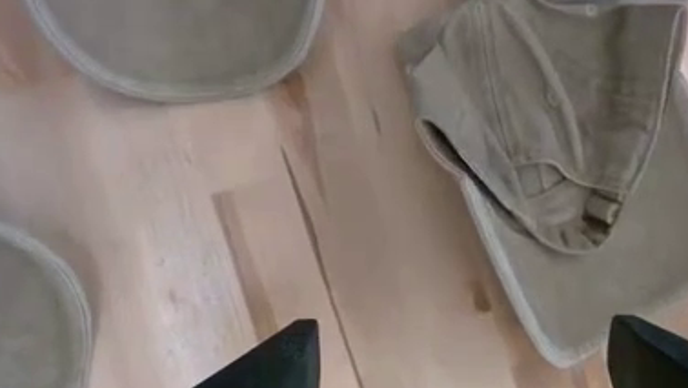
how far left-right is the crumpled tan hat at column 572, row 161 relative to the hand right: 8.1 cm
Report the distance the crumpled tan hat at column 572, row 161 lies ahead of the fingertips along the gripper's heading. 25.8 cm
